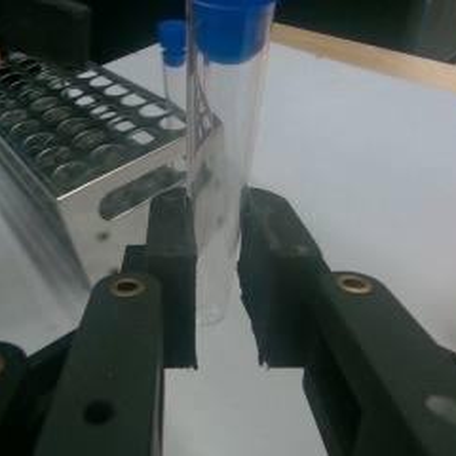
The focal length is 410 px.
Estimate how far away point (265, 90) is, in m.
0.424
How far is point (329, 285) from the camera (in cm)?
7.3
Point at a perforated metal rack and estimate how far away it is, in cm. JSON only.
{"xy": [84, 133], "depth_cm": 24.8}
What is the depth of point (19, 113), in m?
0.283
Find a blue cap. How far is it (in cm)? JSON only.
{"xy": [232, 21], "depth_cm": 6.3}
